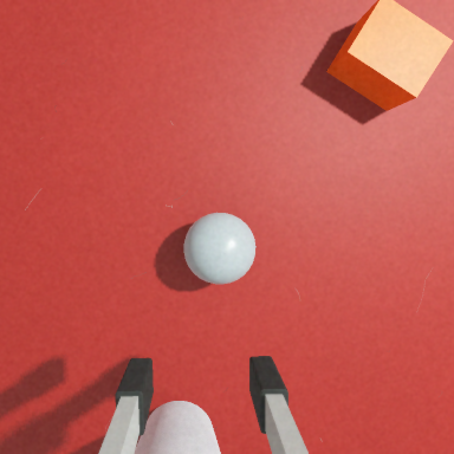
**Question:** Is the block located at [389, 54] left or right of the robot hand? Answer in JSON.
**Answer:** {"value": "right"}

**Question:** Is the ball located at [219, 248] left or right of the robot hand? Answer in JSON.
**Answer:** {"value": "right"}

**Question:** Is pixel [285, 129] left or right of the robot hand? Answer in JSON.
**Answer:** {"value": "right"}

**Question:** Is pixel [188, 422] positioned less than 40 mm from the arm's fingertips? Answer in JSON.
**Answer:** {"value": false}

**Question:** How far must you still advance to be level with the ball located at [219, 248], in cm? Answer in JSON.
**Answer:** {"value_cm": 4.8}

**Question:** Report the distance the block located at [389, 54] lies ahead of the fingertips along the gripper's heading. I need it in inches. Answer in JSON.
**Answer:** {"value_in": 2.5}

